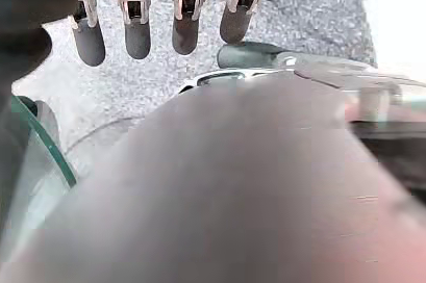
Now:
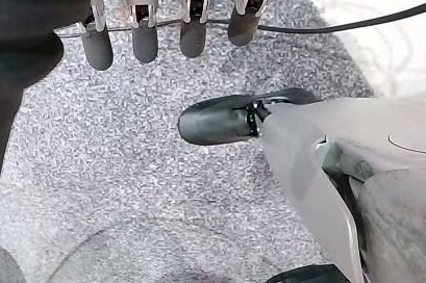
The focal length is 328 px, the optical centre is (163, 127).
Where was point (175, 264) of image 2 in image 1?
hidden
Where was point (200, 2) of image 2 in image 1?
on the gripper
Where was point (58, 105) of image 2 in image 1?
hidden
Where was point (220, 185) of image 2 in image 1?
hidden
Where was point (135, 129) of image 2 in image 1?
hidden
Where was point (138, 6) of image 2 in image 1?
on the gripper
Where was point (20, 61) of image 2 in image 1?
on the gripper
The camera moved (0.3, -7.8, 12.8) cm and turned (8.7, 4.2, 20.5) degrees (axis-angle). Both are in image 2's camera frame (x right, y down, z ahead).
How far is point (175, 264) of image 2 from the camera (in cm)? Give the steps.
Match in image 1: hidden, so can't triangulate
Estimated depth ≈ 58.3 cm
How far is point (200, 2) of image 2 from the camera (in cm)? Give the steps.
Match in image 1: it moves with the camera, so can't triangulate
Estimated depth ≈ 14.3 cm
